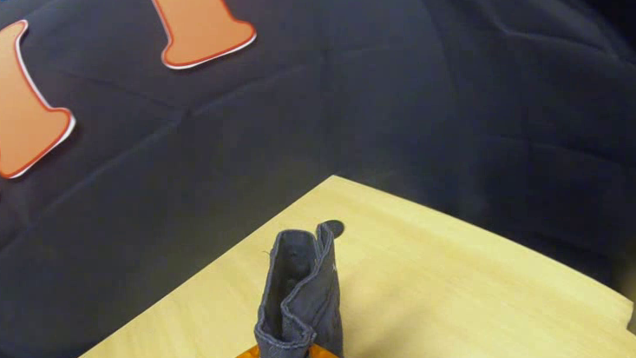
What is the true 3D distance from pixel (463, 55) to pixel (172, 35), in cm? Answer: 61.1 centimetres
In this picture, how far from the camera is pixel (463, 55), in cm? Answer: 54.9 centimetres
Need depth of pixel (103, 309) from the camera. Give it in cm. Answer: 35.8 centimetres
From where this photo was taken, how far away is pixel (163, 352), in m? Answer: 0.319 metres
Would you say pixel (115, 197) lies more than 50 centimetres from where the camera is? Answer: no
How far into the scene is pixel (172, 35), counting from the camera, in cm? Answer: 31.7 centimetres
